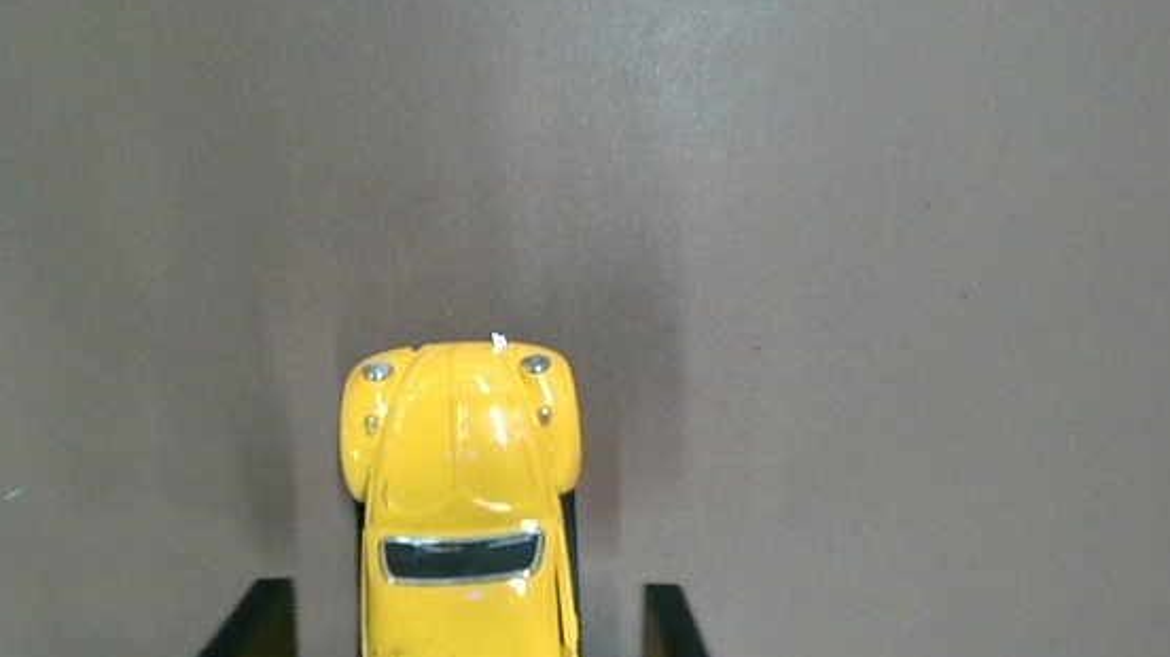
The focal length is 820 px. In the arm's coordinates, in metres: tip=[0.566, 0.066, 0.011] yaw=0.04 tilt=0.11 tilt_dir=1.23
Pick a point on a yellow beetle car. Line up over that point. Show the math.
Yellow beetle car: pixel (469, 602)
Spot straight below the gripper: (474, 617)
Gap right in the image ≈ -0.001 m
Gap up in the image ≈ 0.011 m
Image right, in the arm's axes = (cos(yaw), sin(yaw)) = (cos(0.04), sin(0.04)) = (0.999, 0.040)
Image up, in the arm's axes = (-sin(yaw), cos(yaw)) = (-0.040, 0.999)
Move = gap right · image right + gap up · image up = -0.001 · (0.999, 0.040) + 0.011 · (-0.040, 0.999) = (-0.001, 0.011) m
Target = tip + move = (0.566, 0.066) + (-0.001, 0.011) = (0.565, 0.077) m
Distance to move = √((-0.001)² + 0.011²) = 0.011 m
Already lined up (within 0.02 m)? 0.011 < 0.02, so yes
